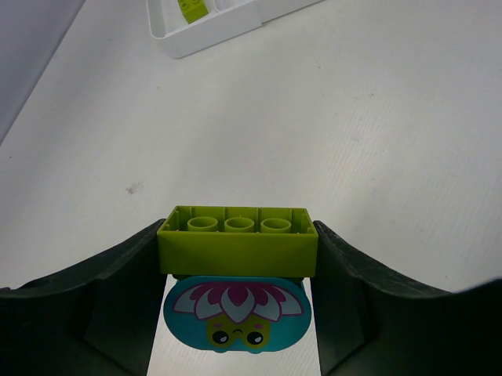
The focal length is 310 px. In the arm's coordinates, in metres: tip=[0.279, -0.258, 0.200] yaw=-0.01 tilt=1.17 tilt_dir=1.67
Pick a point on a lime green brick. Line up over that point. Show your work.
Lime green brick: pixel (234, 239)
Going straight down, the gripper lands at: (236, 227)
Offset right in the image ≈ 0.008 m
Offset up in the image ≈ -0.009 m
Image right, in the arm's axes = (cos(yaw), sin(yaw)) = (cos(-0.01), sin(-0.01)) = (1.000, -0.010)
Image up, in the arm's axes = (-sin(yaw), cos(yaw)) = (0.010, 1.000)
Move = offset right * image right + offset up * image up = 0.008 * (1.000, -0.010) + (-0.009) * (0.010, 1.000) = (0.008, -0.009) m
Goal = tip + move = (0.279, -0.258) + (0.008, -0.009) = (0.287, -0.267) m
Length of the move = sqrt(0.008^2 + (-0.009)^2) = 0.012 m
Already lined up (within 0.02 m)? 0.012 < 0.02, so yes
